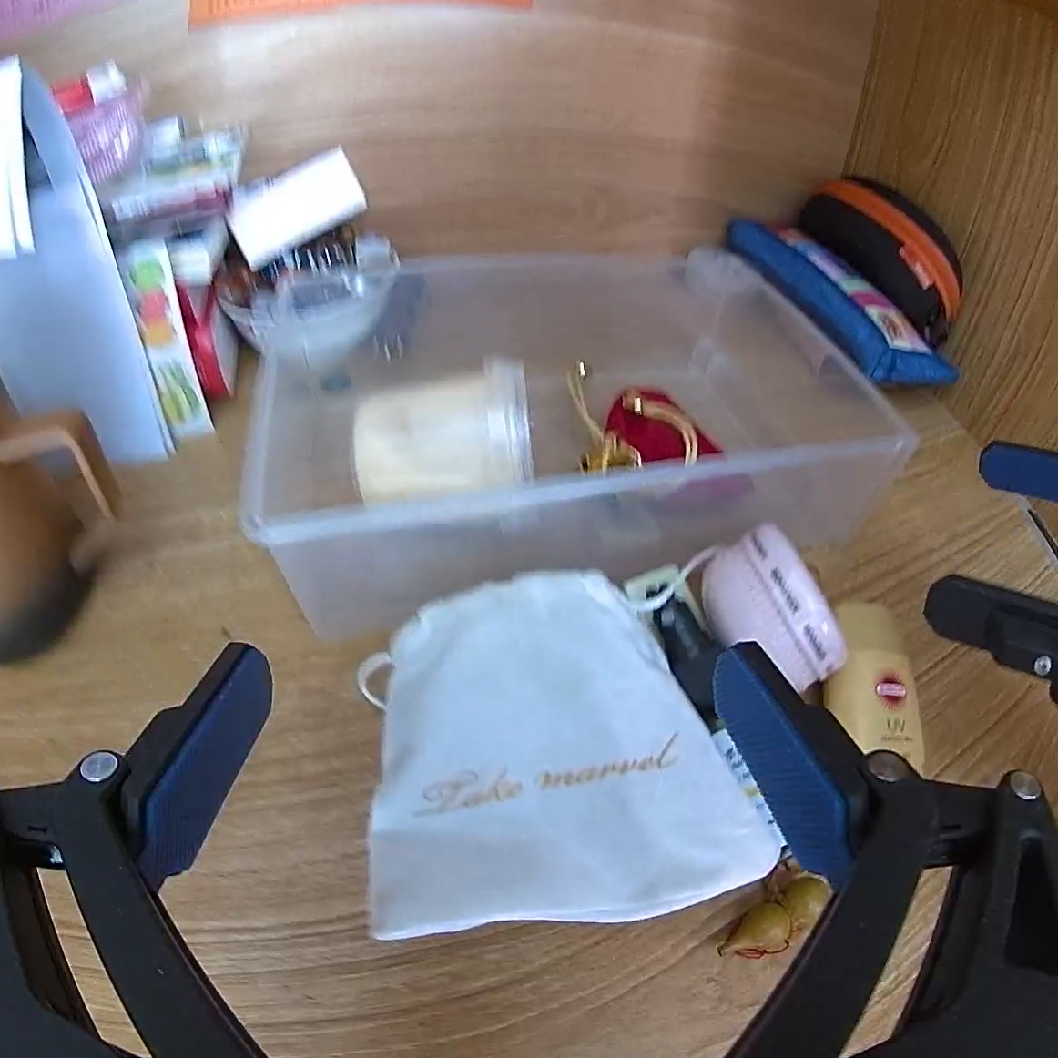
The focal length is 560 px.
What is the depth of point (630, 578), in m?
0.219
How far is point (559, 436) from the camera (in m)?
0.283
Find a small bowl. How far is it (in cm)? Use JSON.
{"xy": [322, 314], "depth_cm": 26.5}
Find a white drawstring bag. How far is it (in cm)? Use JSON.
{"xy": [550, 769], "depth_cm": 13.8}
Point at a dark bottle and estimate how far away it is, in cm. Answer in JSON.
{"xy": [686, 642], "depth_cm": 16.8}
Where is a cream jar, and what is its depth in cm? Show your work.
Location: (441, 442)
Edges: (352, 443), (528, 421)
Size in pixels = √((528 − 352)² + (443 − 421)²) = 177 px
True size ≈ 6.5 cm
Distance = focal length × true size / size in pixels = 560 × 6.5 / 177 = 20.6 cm
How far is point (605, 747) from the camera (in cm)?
13.9
